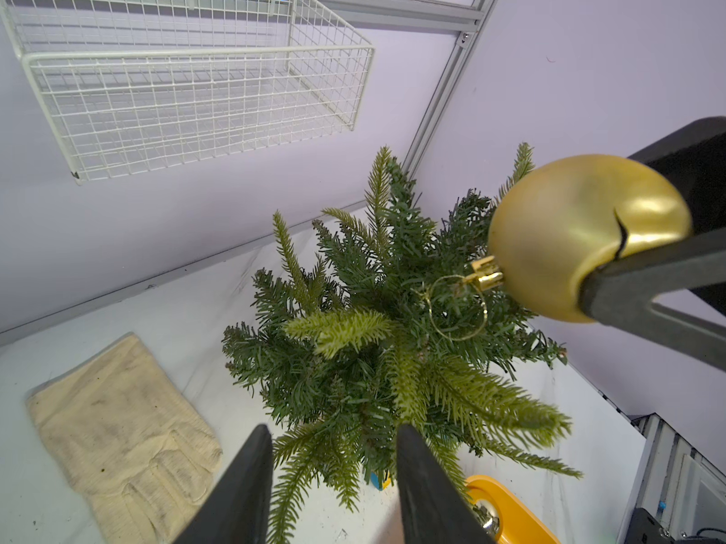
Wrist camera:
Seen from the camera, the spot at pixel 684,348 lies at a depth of 10.5 cm.
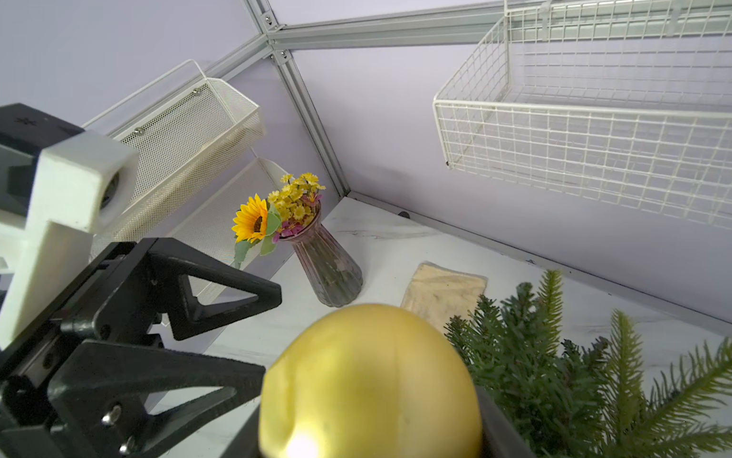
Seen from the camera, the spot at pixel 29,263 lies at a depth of 12.8 cm.
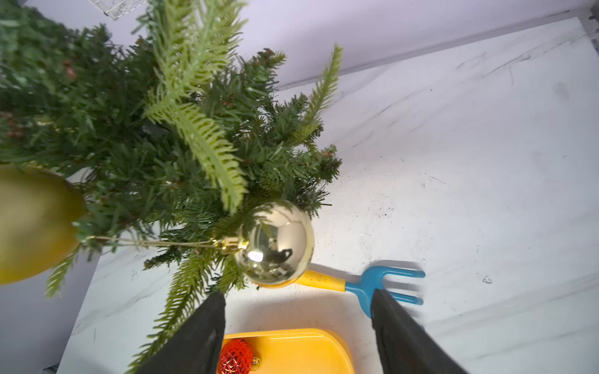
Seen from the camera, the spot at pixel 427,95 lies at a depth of 40.8 cm.
